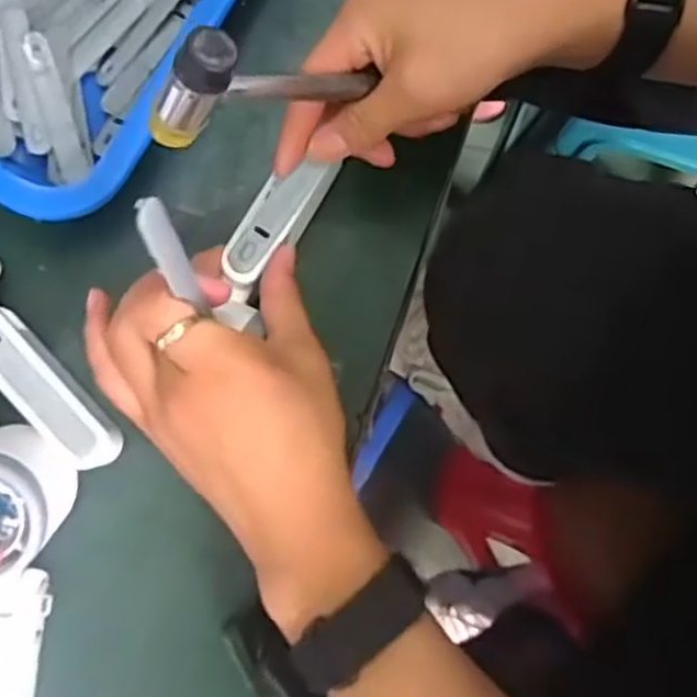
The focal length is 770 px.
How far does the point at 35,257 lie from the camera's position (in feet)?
1.398

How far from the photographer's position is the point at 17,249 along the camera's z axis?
422 millimetres

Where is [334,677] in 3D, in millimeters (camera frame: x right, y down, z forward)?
(-7, 127, 342)

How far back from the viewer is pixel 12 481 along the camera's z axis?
35.3cm

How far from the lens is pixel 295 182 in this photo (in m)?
0.392

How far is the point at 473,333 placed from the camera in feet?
1.365

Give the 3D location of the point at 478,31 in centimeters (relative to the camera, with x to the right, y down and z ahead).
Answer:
(6.0, -14.9, 34.2)

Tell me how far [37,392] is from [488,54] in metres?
0.269

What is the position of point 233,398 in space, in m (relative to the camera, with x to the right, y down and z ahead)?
(-0.049, 0.017, 0.326)

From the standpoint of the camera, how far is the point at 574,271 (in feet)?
1.368

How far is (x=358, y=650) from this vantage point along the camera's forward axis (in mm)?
341

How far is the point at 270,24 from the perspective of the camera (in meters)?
0.442

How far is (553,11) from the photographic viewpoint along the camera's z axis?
33.8cm
